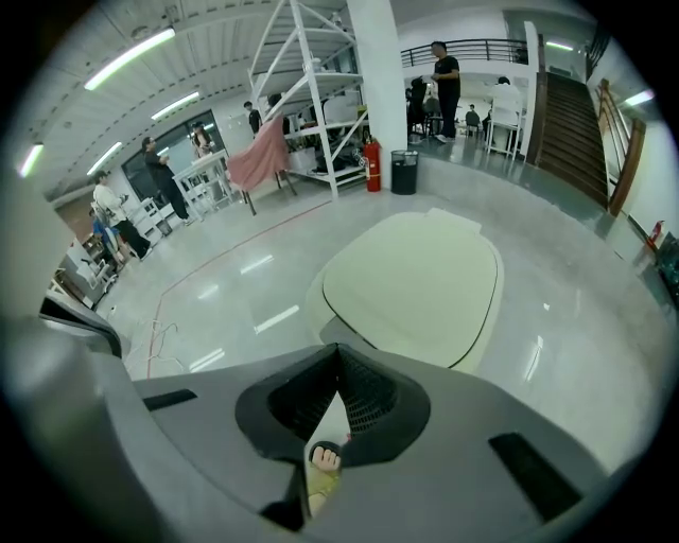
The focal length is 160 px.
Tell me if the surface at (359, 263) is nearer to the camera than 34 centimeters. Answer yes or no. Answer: yes
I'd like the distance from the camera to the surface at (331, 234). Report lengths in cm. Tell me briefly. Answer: The estimated depth of the surface at (331, 234) from the camera is 94.8 centimeters.
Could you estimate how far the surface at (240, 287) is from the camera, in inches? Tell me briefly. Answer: The surface at (240, 287) appears at a camera distance of 30.0 inches.
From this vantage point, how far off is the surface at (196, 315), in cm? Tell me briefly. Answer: The distance from the camera to the surface at (196, 315) is 67.2 centimeters.
